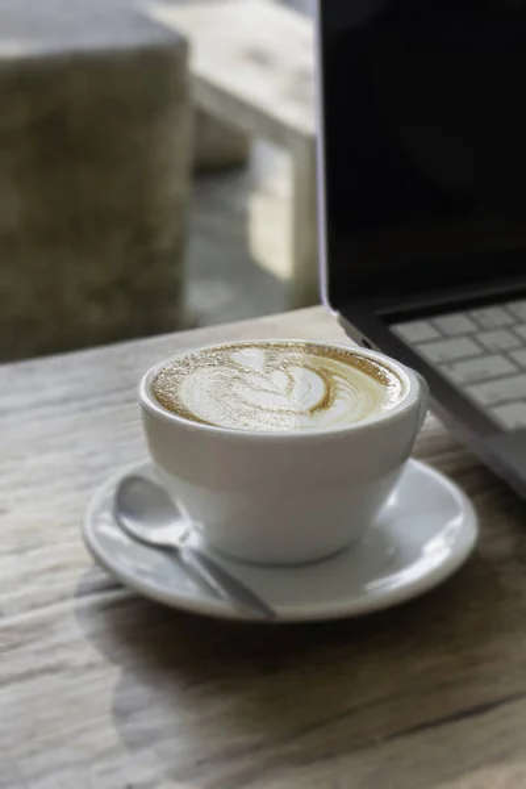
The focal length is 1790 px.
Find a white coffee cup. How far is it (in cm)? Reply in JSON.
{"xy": [284, 475], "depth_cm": 63.9}
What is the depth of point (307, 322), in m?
0.956
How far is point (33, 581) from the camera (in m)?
0.690
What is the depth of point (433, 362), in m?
0.810
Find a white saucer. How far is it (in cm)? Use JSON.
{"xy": [320, 587], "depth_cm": 65.7}
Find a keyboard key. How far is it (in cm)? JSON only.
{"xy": [479, 368], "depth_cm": 80.6}
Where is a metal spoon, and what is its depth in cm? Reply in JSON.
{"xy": [171, 537], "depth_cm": 69.1}
